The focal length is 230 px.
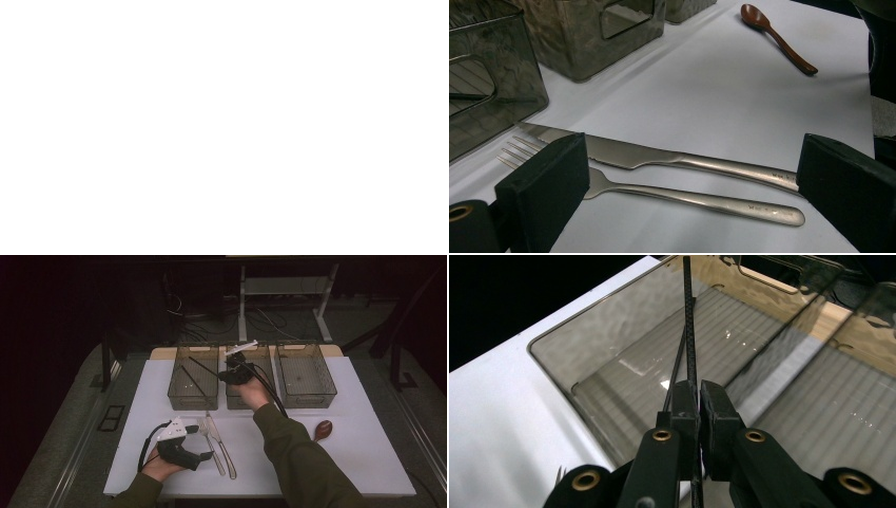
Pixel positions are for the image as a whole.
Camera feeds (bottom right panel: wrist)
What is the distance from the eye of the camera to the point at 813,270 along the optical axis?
233 millimetres

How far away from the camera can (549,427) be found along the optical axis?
0.240 m

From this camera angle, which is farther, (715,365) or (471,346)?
(471,346)

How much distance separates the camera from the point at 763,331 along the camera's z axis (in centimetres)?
27.6

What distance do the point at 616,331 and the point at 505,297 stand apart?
0.223 meters

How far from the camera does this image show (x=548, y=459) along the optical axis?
221 mm

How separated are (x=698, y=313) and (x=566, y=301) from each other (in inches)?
9.60

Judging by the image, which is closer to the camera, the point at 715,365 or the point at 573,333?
the point at 573,333

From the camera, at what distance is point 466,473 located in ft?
0.733

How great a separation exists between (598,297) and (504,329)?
0.157m

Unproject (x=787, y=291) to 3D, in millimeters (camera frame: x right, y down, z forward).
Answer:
(135, -105, 266)

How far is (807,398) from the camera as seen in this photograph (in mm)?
224

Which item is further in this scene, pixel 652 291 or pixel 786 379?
pixel 652 291

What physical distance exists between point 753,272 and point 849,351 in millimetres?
144

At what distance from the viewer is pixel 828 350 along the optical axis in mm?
251

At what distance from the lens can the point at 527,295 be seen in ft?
1.197

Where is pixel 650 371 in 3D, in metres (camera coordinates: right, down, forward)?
(-0.024, -0.011, 0.263)
